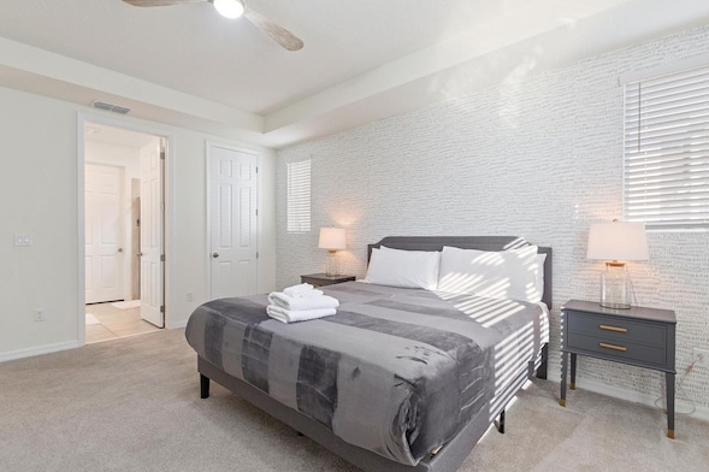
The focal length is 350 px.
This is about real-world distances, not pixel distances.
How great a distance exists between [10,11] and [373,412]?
11.8 ft

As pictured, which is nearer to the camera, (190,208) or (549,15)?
(549,15)

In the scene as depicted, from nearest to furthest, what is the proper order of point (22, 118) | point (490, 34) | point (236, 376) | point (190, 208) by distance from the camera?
point (236, 376) < point (490, 34) < point (22, 118) < point (190, 208)

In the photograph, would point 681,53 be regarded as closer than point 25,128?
Yes

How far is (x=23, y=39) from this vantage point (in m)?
2.90

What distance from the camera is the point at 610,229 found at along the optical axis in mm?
2284

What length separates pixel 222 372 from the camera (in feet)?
7.70

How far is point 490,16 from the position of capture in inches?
99.1

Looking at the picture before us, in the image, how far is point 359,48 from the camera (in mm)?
3004

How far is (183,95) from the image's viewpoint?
4.00m

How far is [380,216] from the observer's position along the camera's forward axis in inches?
165

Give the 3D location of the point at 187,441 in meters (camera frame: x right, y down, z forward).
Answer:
(-0.95, 1.17, 2.04)

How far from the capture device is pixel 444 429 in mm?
1354

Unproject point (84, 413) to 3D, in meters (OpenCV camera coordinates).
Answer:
(-1.77, 1.16, 2.36)

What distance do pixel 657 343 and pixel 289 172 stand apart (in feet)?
15.4

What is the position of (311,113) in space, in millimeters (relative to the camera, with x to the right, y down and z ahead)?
(-500, -1419, 4045)

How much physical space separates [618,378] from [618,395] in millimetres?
118

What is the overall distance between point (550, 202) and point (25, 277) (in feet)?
16.2

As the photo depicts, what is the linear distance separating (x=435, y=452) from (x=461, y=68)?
9.02 ft

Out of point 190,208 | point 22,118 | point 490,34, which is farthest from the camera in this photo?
point 190,208

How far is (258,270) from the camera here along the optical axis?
18.0 ft

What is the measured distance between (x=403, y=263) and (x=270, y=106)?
8.69 feet

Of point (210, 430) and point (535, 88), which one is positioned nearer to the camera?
point (210, 430)
